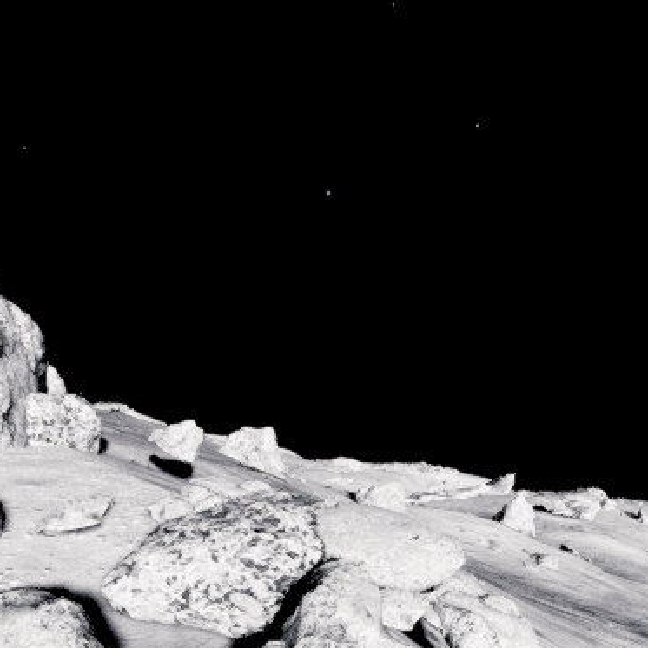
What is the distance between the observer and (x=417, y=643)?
15.7 feet

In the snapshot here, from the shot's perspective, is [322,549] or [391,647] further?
[322,549]

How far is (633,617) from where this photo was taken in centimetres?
2868

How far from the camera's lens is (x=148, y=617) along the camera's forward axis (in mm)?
4074

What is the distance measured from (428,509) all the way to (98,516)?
38873 mm

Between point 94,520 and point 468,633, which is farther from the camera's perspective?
point 94,520

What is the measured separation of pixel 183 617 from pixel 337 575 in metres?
1.14

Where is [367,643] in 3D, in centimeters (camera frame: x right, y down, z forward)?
(29, 205, 336)

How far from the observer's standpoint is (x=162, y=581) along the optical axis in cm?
419

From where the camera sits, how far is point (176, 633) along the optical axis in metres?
4.12

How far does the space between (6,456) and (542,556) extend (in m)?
37.5

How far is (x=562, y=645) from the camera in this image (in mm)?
12760

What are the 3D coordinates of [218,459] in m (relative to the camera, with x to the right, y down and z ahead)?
(-2.31, 3.22, 13.04)

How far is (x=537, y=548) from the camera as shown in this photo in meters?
39.2

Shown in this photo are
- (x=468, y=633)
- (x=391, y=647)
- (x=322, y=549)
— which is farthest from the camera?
(x=322, y=549)

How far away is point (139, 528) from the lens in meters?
5.42

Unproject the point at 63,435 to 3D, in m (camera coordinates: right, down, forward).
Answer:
(-3.30, 1.53, 7.75)

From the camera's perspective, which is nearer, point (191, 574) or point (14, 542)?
point (191, 574)

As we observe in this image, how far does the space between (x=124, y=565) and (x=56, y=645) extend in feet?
4.28

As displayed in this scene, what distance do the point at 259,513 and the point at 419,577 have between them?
62.0 inches

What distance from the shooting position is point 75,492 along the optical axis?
5.88 m

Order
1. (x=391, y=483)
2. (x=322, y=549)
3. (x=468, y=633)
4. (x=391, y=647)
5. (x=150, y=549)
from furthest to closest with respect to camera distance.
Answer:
(x=391, y=483) → (x=322, y=549) → (x=150, y=549) → (x=468, y=633) → (x=391, y=647)

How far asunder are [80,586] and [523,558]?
37.3m
